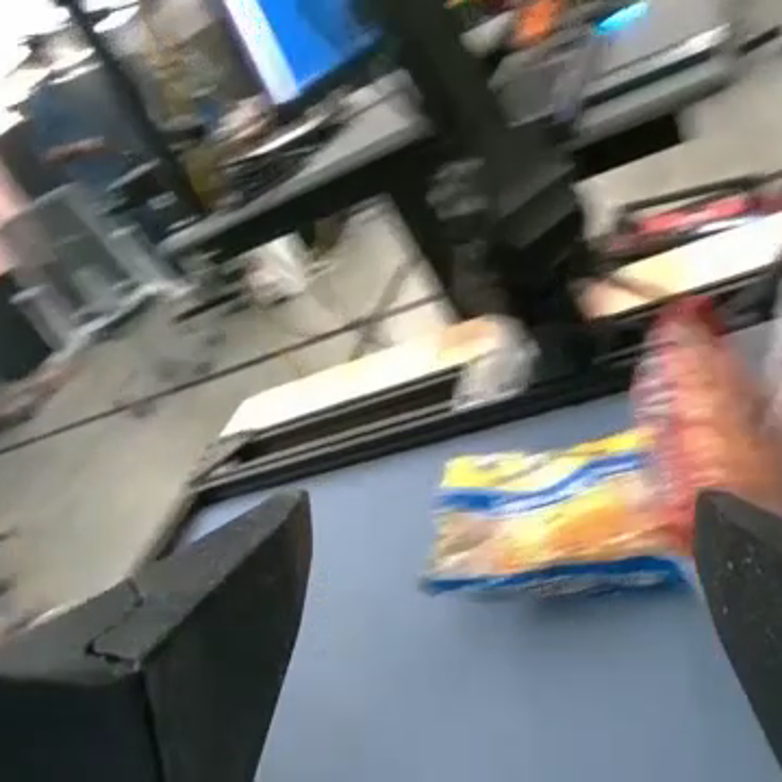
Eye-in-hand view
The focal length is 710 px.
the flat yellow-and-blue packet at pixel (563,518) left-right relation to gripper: right
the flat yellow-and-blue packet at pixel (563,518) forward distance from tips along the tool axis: 214 mm
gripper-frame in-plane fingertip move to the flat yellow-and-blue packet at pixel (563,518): right 51 mm, down 121 mm
